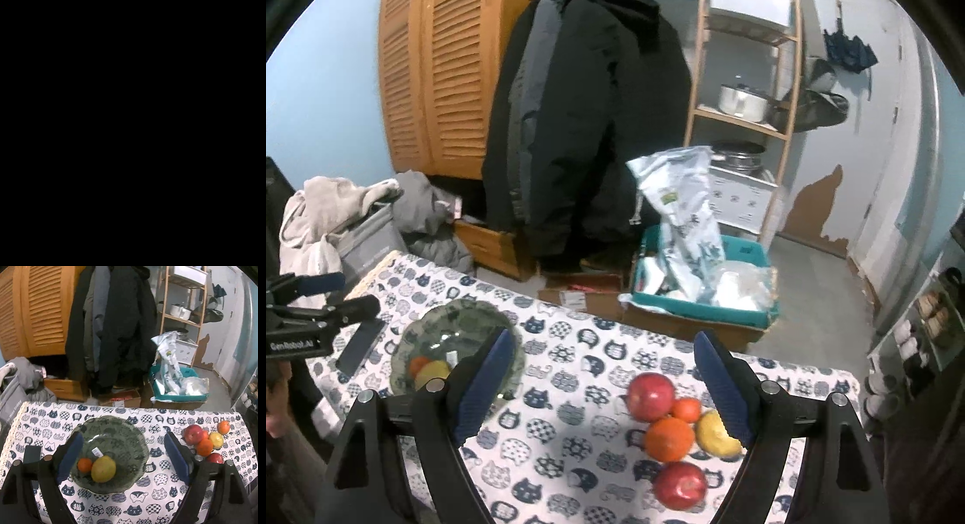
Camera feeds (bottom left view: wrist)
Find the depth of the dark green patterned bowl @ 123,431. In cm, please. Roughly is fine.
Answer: 40 cm
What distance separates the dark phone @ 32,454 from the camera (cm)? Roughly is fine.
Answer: 28 cm
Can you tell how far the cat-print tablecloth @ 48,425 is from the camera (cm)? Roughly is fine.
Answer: 37 cm
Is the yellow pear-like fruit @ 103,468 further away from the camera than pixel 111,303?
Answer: no
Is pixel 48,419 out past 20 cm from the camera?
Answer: yes
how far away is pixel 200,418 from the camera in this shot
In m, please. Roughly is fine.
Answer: 0.46 m
